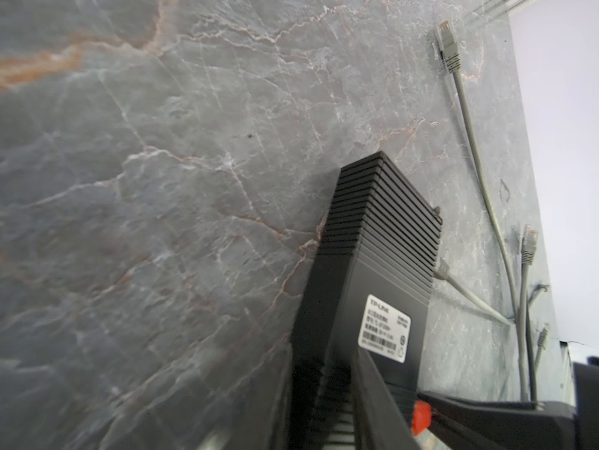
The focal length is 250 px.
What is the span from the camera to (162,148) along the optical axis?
8.8cm

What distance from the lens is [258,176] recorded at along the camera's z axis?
10.8 cm

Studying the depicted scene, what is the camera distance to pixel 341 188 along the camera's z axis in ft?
0.421

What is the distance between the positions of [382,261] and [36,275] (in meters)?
0.113

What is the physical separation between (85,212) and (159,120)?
3.5 centimetres

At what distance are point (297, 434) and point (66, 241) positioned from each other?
3.54 inches

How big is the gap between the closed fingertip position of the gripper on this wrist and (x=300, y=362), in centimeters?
0.8

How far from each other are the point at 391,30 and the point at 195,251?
0.200 meters

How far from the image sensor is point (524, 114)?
45.6 centimetres

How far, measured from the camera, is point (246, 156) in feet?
0.348

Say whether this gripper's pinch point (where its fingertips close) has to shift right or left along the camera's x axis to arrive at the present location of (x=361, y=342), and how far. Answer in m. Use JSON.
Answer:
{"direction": "right", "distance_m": 0.020}

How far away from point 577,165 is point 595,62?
17.1 centimetres

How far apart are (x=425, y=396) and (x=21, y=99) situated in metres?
0.218

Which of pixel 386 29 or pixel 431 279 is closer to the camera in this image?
pixel 431 279

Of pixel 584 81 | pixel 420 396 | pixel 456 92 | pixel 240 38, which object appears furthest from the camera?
pixel 584 81

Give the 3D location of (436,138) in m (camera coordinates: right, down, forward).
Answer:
(0.121, -0.071, 0.214)

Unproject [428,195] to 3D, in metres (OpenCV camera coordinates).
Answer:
(0.104, -0.022, 0.196)

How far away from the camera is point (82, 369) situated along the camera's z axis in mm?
73

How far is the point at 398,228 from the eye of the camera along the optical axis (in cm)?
12.2

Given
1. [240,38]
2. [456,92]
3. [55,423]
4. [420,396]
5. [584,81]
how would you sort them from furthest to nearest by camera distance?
[584,81] > [456,92] > [420,396] > [240,38] > [55,423]

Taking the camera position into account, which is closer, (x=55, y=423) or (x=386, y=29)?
(x=55, y=423)

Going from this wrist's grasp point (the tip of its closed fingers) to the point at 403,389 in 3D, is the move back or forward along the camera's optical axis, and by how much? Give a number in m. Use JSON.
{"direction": "forward", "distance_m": 0.021}

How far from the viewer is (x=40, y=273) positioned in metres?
0.070

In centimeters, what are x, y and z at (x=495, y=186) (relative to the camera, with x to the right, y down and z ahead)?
(25.0, -4.6, 30.4)

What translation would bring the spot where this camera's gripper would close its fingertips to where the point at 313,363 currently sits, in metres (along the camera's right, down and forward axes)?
(0.000, -0.001, 0.001)

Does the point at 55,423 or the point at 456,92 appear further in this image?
the point at 456,92

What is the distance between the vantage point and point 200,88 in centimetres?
9.7
